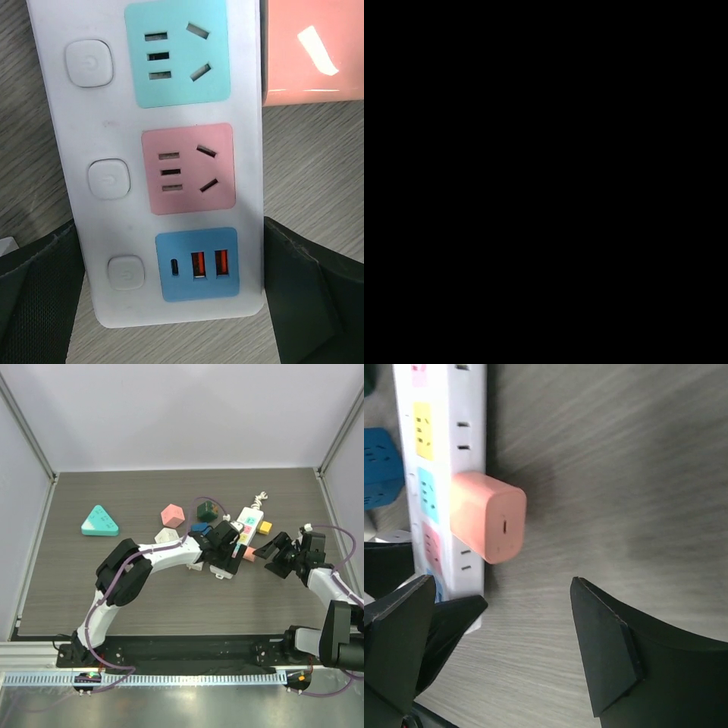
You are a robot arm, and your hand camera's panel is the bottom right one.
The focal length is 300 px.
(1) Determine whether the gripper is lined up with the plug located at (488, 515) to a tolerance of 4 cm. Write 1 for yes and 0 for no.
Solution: 1
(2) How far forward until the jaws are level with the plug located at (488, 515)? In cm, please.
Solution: 2.9 cm
